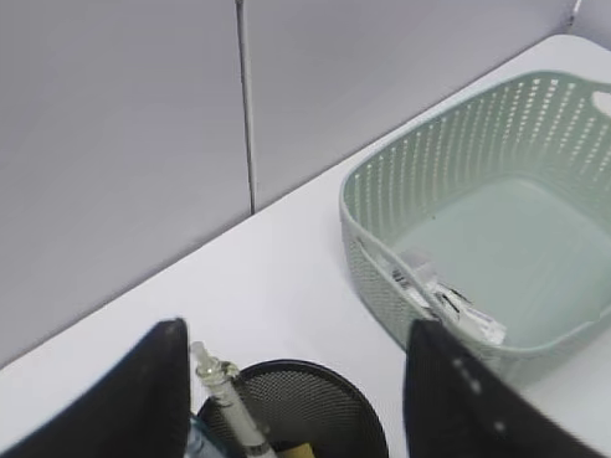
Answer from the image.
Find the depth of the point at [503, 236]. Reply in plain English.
About 44.8 centimeters from the camera.

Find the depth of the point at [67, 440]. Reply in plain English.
About 7.7 centimeters from the camera.

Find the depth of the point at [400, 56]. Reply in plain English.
About 46.6 centimeters from the camera.

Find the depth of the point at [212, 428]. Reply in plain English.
About 26.6 centimeters from the camera.

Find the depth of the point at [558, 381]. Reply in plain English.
About 37.9 centimeters from the camera.

